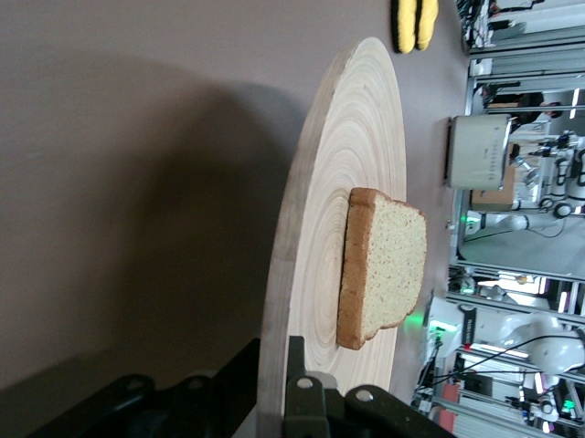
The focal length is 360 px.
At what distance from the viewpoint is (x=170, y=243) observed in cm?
17.8

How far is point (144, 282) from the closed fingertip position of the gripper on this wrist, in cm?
7.0

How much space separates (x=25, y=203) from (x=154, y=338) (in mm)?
87

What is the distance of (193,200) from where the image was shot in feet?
0.621

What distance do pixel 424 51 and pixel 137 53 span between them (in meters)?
0.712

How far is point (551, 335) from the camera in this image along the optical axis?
1018 mm

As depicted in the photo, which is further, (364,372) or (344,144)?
(364,372)

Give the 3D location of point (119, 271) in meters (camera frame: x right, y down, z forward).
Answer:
(-0.077, 0.021, 0.154)

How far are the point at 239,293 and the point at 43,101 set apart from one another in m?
0.151

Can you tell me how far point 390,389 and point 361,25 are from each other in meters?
0.702

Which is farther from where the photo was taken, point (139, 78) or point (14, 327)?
point (139, 78)

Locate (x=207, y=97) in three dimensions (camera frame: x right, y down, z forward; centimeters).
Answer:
(-4.8, -6.8, 19.0)

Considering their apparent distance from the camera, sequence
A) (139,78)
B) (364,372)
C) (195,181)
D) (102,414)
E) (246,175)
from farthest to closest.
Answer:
(364,372) → (246,175) → (195,181) → (139,78) → (102,414)

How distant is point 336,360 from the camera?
0.797ft

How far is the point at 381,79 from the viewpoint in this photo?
22.6 centimetres

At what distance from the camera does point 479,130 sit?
113.4 centimetres

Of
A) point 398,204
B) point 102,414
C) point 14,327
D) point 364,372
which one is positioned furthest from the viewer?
point 364,372

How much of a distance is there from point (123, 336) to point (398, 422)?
0.123 meters

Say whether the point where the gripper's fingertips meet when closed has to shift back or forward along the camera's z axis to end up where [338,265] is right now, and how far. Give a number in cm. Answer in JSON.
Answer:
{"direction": "forward", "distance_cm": 6.6}

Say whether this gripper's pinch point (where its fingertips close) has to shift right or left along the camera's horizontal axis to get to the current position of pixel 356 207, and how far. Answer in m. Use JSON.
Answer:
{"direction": "right", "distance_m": 0.050}

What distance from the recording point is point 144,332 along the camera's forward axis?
169 mm

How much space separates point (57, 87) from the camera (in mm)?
124

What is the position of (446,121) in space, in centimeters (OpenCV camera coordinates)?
(50.8, -34.1, 118.4)

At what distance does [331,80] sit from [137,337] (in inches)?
5.68

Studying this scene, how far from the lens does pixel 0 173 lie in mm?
113

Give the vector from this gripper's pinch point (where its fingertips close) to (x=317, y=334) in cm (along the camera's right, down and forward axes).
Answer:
(2.3, 0.3, 4.4)

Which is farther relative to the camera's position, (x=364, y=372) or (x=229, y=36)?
(x=364, y=372)
